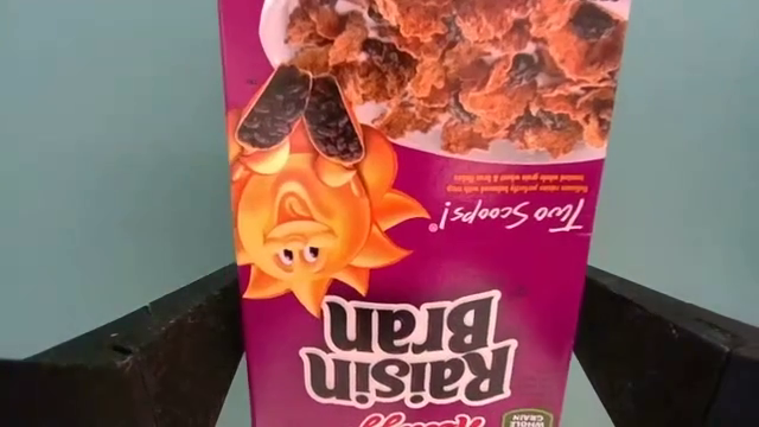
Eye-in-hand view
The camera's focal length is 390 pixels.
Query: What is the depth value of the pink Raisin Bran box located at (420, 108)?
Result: 0.066 meters
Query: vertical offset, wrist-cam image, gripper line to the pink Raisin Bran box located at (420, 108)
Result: Up 0.050 meters
